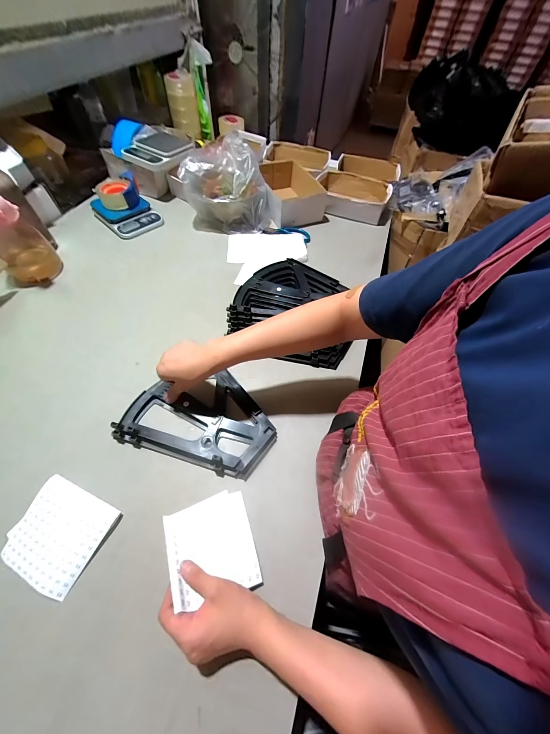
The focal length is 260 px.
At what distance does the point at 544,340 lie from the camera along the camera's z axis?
5.99 inches

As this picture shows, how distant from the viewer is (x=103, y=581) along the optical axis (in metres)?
0.37

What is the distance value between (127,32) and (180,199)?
661mm

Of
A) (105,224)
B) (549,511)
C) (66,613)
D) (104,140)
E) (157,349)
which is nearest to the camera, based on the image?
(549,511)

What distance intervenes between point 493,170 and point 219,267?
63.0 cm

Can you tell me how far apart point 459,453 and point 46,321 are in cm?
84.5

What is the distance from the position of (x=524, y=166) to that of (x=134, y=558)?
934 mm

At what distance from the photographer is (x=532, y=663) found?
0.12m

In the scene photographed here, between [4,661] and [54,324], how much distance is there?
0.60 m

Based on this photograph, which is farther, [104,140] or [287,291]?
[104,140]

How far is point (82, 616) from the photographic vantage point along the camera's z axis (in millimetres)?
349

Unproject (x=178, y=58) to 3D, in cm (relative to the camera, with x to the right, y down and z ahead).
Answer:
(-44.3, -140.9, 118.7)

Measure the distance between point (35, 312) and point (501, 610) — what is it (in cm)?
91.3

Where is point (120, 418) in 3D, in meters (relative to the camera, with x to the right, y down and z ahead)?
(-0.288, 0.096, 0.483)

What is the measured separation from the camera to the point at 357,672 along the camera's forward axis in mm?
275

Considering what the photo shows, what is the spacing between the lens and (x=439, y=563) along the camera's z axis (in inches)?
6.59

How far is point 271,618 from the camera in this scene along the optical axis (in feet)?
1.04

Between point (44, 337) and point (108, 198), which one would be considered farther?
point (108, 198)

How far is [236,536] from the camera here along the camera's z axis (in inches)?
15.58

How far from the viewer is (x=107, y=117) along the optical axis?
1125 mm

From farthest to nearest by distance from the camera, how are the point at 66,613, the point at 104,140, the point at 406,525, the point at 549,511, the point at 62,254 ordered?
the point at 104,140, the point at 62,254, the point at 66,613, the point at 406,525, the point at 549,511

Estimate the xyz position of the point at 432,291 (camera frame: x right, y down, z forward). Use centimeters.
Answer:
(15.6, -7.5, 25.7)

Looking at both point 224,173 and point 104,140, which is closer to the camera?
point 224,173
